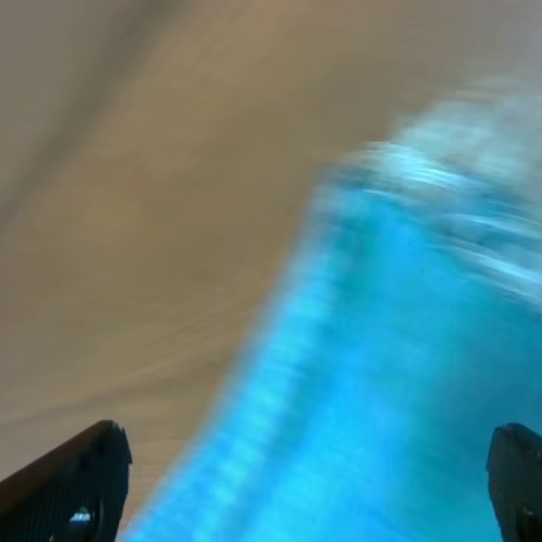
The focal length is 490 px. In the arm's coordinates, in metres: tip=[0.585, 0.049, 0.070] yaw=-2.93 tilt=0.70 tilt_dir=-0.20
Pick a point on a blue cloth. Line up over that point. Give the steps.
Blue cloth: at (399, 359)
Where the gripper would land: (450, 353)
Gap right in the picture ≈ -0.017 m
Gap up in the picture ≈ -0.007 m
Picture right, in the arm's axes = (cos(yaw), sin(yaw)) = (cos(-2.93), sin(-2.93)) = (-0.978, -0.210)
Picture up, in the arm's axes = (-sin(yaw), cos(yaw)) = (0.210, -0.978)
Move = gap right × picture right + gap up × picture up = -0.017 × (-0.978, -0.210) + (-0.007) × (0.210, -0.978) = (0.015, 0.010) m
New position = tip + move = (0.585, 0.049) + (0.015, 0.010) = (0.600, 0.059) m
Distance to move = √(0.015² + 0.010²) = 0.018 m
Lined up before moving (within 0.02 m)? 0.018 < 0.02, so yes
